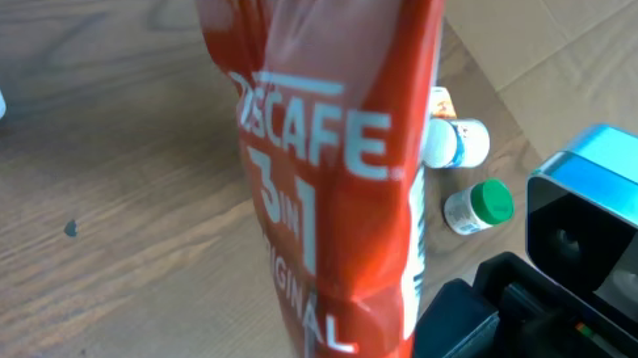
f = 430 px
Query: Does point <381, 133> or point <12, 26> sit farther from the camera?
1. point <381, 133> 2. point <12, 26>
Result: 2.
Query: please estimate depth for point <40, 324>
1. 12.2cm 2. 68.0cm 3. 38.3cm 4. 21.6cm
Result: 3.
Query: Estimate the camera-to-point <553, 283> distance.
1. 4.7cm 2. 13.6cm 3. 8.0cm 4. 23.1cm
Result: 2.
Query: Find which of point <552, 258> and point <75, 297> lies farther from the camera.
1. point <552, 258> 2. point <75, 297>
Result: 2.
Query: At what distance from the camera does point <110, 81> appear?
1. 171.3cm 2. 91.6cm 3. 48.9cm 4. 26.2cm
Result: 3.
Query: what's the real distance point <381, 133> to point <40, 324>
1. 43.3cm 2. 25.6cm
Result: 1.
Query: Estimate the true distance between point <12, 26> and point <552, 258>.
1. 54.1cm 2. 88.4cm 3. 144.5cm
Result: 1.
